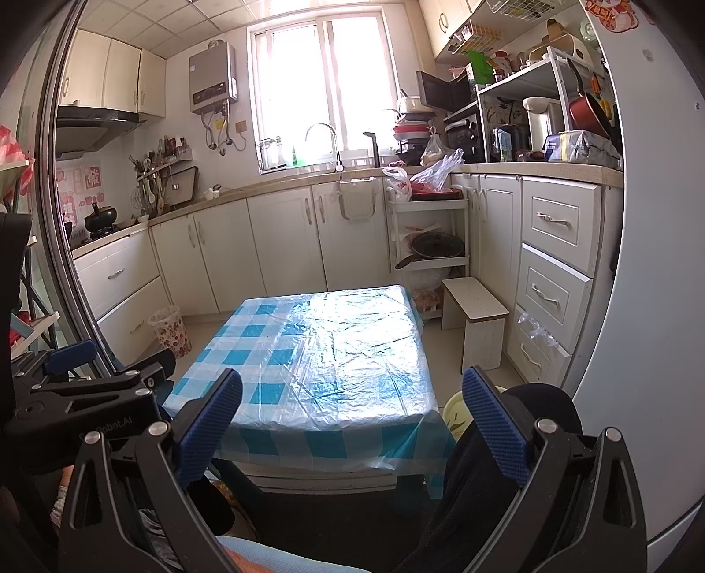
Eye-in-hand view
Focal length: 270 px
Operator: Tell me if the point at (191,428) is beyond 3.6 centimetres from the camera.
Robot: Yep
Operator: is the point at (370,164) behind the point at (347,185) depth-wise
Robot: Yep
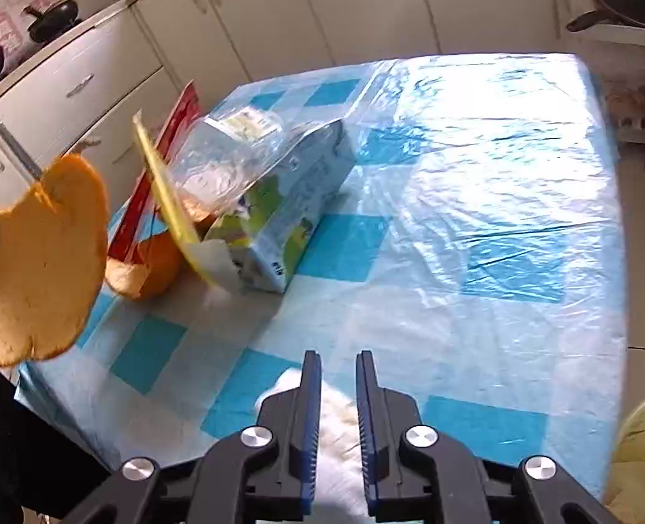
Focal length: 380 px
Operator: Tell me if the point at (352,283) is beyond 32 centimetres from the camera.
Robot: Nope
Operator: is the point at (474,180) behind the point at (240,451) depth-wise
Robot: Yep
